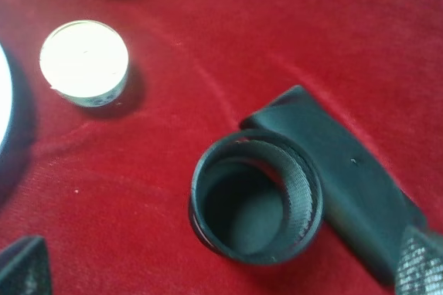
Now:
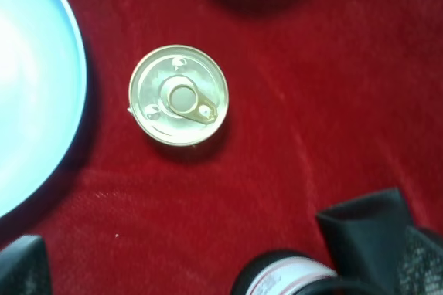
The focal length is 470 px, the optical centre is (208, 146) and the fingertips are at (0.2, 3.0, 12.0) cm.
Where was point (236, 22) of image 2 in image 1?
[124, 1]
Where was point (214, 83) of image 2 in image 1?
[111, 41]
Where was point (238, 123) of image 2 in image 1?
[150, 75]
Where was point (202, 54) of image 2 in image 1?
[96, 24]
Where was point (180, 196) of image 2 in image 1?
[120, 145]
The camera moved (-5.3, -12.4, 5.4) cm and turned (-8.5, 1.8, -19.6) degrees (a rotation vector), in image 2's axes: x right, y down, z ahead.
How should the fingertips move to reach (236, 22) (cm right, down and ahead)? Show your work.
Same point in image 1: (124, 1)
Lens distortion: small
Corrected for the turn = (124, 1) rotated by (8.5, -1.8, 19.6) degrees = (173, -104)
Parallax in y = -104 − 22 = -126 px
Pixels from centre = -104 − 146 = -250 px
Depth = (focal length × move down − pixels from centre × move ahead) / parallax = (470 × (-12.4) − (-250) × 5.4) / (-126) = (-5828 − (-1350)) / (-126) = -4478 / (-126) = 35.5 cm
Right of the camera = (x − centre x) × depth / focal length = (236 − 208) × 35.5 / 470 = 2.1 cm
Down from the camera = (y − centre y) × depth / focal length = (22 − 146) × 35.5 / 470 = -9.4 cm
From the fingertips = (right, down, depth) − fingertips = (2.1, -9.4, 35.5) − (0.2, 3.0, 12.0) = (1.9, -12.4, 23.5) cm
Would the fingertips close on that exact spot? no
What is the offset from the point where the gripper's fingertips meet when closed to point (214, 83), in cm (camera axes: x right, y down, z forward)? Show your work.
Same point in image 1: (111, 41)
Lens distortion: small
Corrected for the turn = (111, 41) rotated by (8.5, -1.8, 19.6) degrees = (146, -66)
Parallax in y = -66 − 83 = -149 px
Pixels from centre = -66 − 146 = -212 px
Depth = (focal length × move down − pixels from centre × move ahead) / parallax = (470 × (-12.4) − (-212) × 5.4) / (-149) = (-5828 − (-1144.8)) / (-149) = -4683.2 / (-149) = 31.4 cm
Right of the camera = (x − centre x) × depth / focal length = (214 − 208) × 31.4 / 470 = 0.4 cm
Down from the camera = (y − centre y) × depth / focal length = (83 − 146) × 31.4 / 470 = -4.2 cm
From the fingertips = (right, down, depth) − fingertips = (0.4, -4.2, 31.4) − (0.2, 3.0, 12.0) = (0.2, -7.2, 19.4) cm
Would the fingertips close on that exact spot? no
